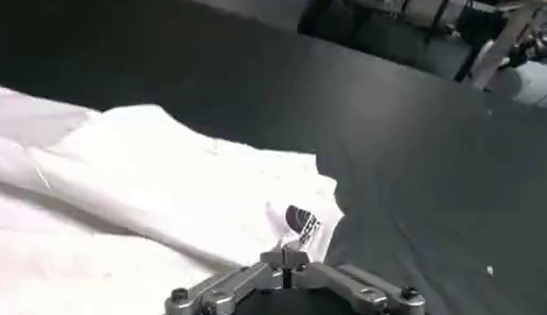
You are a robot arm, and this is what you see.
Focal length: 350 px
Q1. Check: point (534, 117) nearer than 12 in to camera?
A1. No

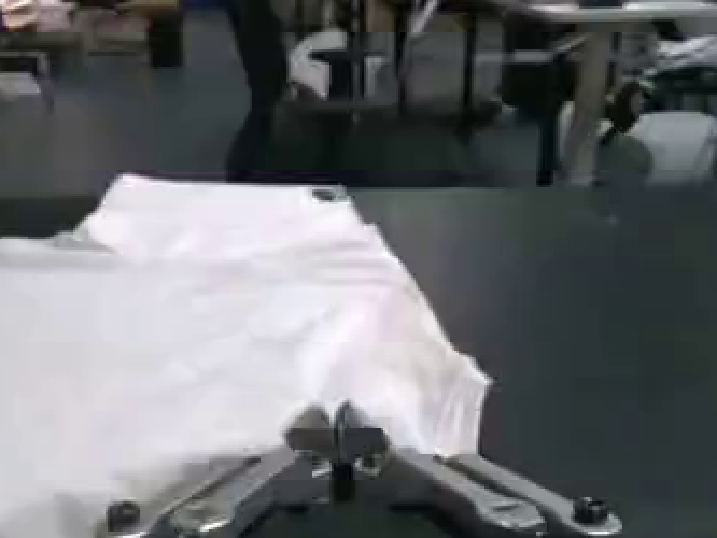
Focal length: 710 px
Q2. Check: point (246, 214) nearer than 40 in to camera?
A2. Yes

